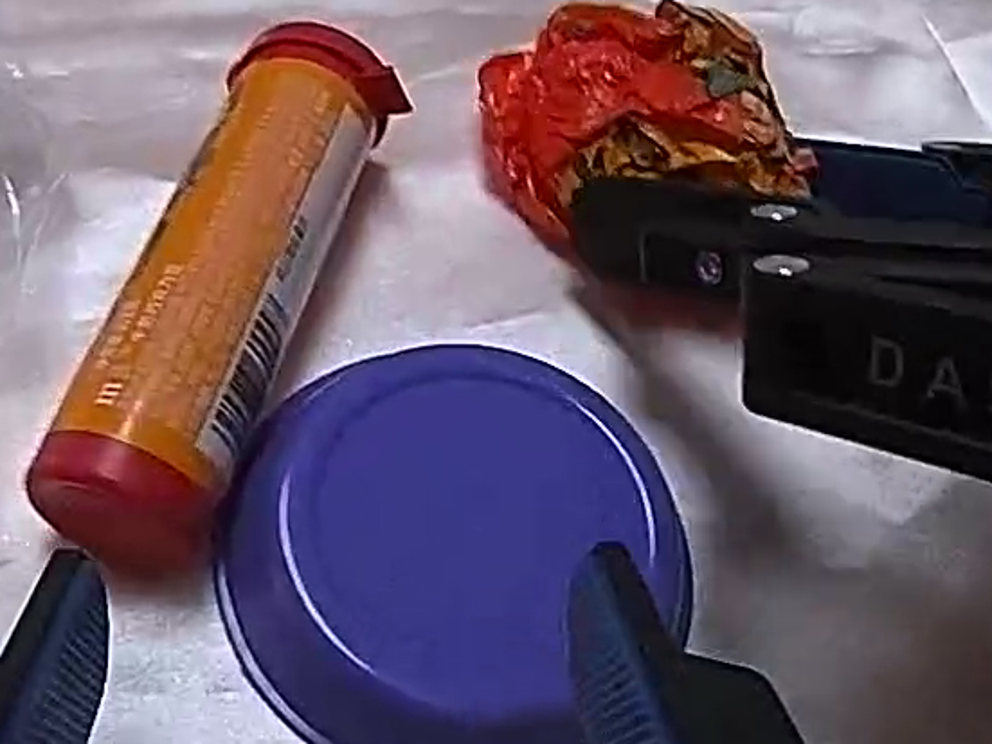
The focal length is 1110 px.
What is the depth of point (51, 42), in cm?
22.6
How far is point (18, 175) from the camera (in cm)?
17.7
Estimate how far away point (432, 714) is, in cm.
14.0
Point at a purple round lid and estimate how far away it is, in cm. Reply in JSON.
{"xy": [438, 559], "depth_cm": 15.3}
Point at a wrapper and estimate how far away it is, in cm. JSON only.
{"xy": [636, 116], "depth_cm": 18.8}
